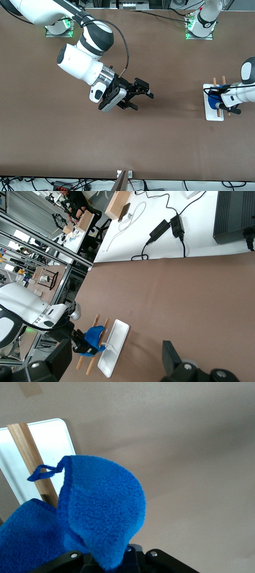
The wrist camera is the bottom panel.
### Looking at this photo, what's the depth of the blue cloth located at (99, 517), in centimetres? Answer in JSON.
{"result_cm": 9}

### What's the range from the camera to the spot at (142, 472), in centimetres? Answer in JSON.
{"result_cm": 30}

### What's the camera depth reading for the spot at (227, 475), in centimetres? Answer in JSON.
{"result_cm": 36}

### Depth estimate for the spot at (222, 446), please. Use centimetres. Answer in JSON.
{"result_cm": 33}

### Please report the distance between the lens and the spot at (133, 500). Use centimetres. Answer in JSON.
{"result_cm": 10}

### How far do you reckon the spot at (227, 475) is from the blue cloth located at (99, 517), in centimetres? Answer in JSON.
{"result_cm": 37}

### Which of the spot at (60, 546) and the spot at (233, 451) is the camera farther from? Answer in JSON.
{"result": "spot at (233, 451)"}

### what is distance of the spot at (232, 438) to the camera
Use centimetres. Answer in JSON.
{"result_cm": 33}

